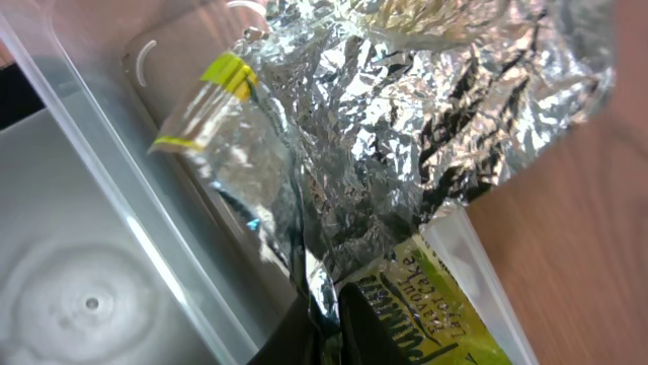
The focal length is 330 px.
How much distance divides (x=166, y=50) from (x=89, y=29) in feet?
0.16

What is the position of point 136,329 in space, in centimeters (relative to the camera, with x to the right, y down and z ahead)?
(-13.4, 10.3, 23.0)

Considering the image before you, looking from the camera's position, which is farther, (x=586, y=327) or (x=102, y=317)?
(x=586, y=327)

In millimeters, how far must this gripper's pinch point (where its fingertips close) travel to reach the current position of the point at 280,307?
165

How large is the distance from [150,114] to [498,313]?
31.8 centimetres

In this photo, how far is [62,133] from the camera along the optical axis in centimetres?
21.4

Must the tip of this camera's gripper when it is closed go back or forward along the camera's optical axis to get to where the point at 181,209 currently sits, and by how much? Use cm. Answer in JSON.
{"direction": "forward", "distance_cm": 13.3}

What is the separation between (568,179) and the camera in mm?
285

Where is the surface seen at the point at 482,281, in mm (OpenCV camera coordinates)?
(133, 84, 279)

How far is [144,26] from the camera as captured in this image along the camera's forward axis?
21.9 centimetres

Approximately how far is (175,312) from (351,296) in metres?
0.21

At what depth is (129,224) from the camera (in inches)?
8.81

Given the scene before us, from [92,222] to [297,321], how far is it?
214 millimetres

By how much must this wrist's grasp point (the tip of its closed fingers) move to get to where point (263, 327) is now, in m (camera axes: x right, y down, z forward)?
(-0.046, 0.074, 0.149)

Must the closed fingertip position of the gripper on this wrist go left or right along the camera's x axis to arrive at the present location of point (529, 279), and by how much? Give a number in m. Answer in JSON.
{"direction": "right", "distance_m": 0.177}

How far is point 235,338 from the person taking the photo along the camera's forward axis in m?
0.24

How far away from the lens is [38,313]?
21.8 centimetres

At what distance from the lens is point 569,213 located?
0.942 ft

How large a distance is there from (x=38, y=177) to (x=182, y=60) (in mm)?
122

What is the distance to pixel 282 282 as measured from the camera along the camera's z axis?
9.64 inches

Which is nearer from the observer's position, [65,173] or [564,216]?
[65,173]

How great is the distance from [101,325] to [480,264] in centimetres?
29.2

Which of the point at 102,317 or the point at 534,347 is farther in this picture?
the point at 534,347

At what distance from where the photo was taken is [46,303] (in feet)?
0.72

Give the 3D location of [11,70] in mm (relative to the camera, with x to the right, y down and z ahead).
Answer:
(-190, -68, 196)
